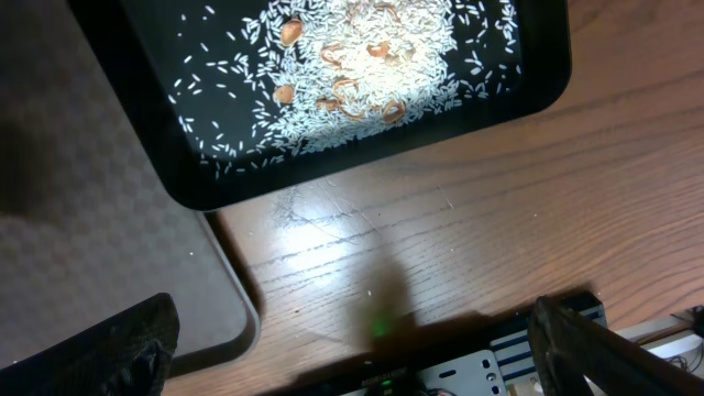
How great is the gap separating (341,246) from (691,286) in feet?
1.084

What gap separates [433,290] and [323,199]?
0.133 meters

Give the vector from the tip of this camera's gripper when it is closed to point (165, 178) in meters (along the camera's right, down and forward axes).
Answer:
(-0.123, -0.047, 0.144)

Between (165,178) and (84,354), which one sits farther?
(165,178)

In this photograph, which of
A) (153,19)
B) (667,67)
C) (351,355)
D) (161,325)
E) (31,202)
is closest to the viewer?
(161,325)

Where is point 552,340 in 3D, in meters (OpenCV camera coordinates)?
(0.048, 0.034, 0.084)

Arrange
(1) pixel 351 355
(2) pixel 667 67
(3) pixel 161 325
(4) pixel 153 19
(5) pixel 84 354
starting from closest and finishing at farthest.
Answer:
(5) pixel 84 354 < (3) pixel 161 325 < (4) pixel 153 19 < (2) pixel 667 67 < (1) pixel 351 355

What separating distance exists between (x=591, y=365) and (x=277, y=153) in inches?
9.25

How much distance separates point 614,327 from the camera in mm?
346

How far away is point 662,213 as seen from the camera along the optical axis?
11.90 inches

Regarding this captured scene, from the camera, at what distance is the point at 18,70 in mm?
246

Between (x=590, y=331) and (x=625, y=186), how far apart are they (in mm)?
285

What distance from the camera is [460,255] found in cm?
31.2

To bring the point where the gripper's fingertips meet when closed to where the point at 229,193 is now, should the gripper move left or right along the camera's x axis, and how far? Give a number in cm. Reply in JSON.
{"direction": "left", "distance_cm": 8.8}

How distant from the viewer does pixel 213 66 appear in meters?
0.248

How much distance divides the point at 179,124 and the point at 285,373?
25.7 cm

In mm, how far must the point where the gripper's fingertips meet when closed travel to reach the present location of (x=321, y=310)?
247

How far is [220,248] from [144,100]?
121mm

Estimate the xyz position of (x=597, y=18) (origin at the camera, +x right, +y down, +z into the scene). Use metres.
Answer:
(0.172, -0.123, 0.244)

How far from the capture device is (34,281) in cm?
30.6

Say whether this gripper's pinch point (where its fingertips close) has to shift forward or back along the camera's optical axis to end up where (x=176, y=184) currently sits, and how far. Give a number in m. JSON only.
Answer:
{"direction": "forward", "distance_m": 0.153}

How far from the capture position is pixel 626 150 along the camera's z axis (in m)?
0.280

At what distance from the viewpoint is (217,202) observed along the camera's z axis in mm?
254

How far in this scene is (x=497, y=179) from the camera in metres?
0.287

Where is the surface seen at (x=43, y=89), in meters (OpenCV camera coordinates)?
(-0.216, -0.076, 0.251)

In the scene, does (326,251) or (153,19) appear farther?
(326,251)

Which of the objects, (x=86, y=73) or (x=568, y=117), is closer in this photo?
(x=86, y=73)
